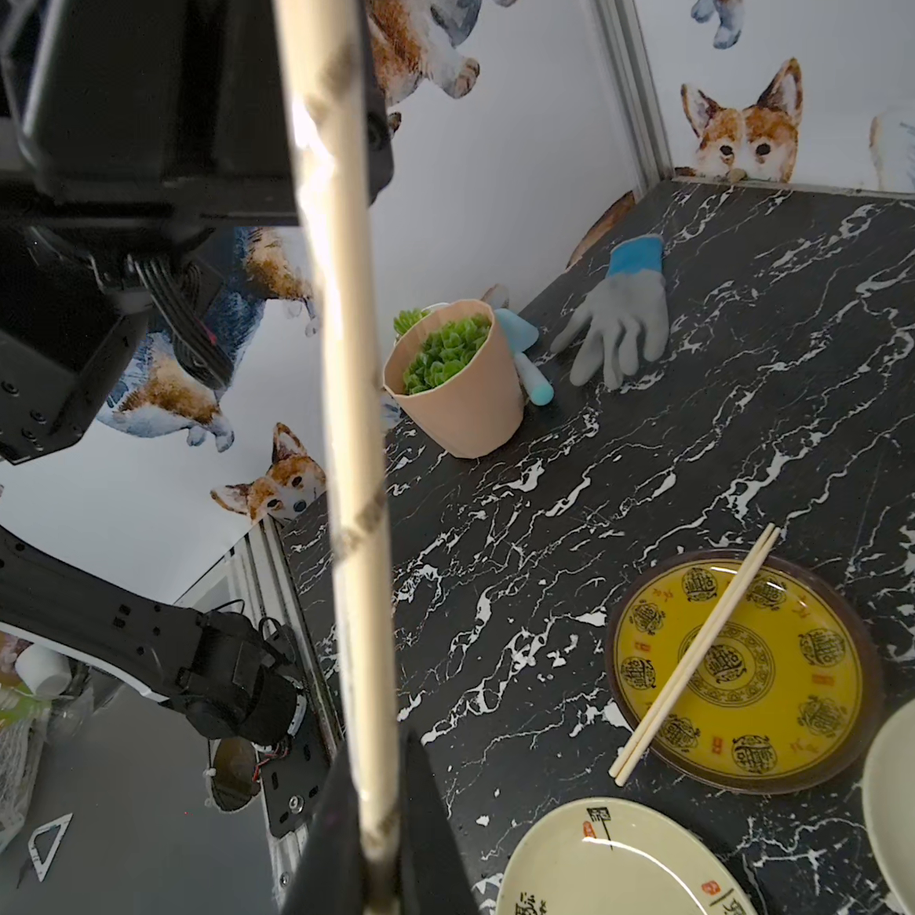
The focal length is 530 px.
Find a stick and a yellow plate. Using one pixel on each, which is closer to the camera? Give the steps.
Stick: pixel (757, 555), depth: about 36.2 cm
Yellow plate: pixel (773, 719), depth: about 32.3 cm
Depths: 32.3 < 36.2
Answer: yellow plate
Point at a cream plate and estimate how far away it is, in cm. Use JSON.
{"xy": [606, 865], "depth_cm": 32.7}
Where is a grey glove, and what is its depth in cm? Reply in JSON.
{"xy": [621, 307], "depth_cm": 58.8}
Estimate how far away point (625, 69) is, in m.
0.66
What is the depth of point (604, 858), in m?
0.33
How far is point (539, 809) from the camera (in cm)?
37.3
